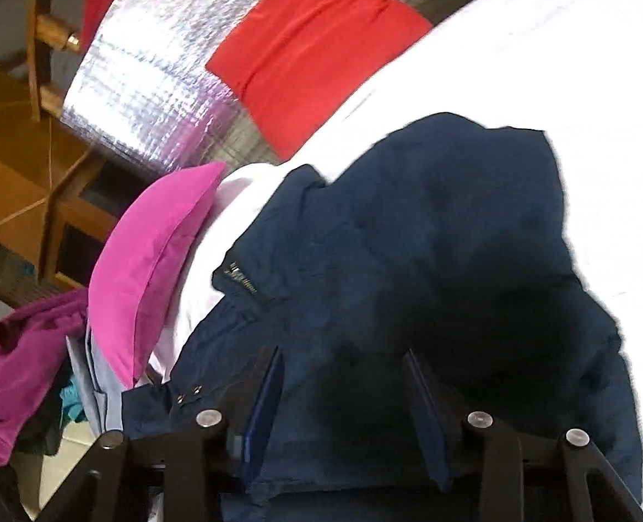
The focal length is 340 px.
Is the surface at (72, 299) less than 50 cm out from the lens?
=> no
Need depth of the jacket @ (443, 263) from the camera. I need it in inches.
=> 6.6 in
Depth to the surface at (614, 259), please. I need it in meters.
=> 0.108 m
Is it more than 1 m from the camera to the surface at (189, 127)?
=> no
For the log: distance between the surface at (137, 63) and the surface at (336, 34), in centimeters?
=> 52.0 cm
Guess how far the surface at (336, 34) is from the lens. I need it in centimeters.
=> 49.6 cm
